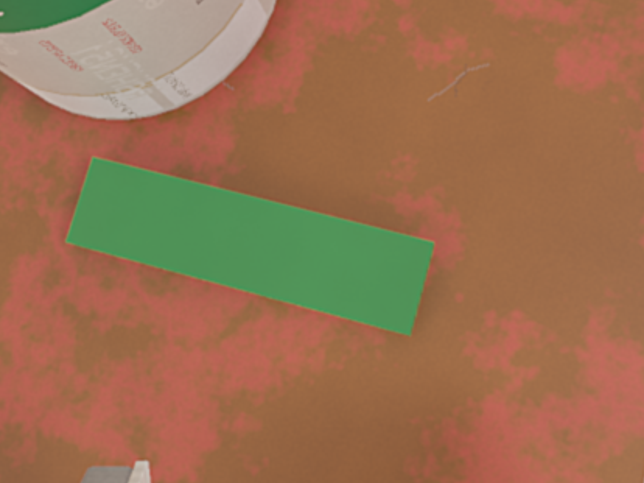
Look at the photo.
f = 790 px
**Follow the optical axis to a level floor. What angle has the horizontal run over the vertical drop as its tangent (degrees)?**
14

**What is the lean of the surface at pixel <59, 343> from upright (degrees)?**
90

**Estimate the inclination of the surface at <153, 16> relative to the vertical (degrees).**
0

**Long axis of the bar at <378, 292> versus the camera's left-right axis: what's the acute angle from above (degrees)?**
16

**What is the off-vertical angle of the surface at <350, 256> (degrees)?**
90

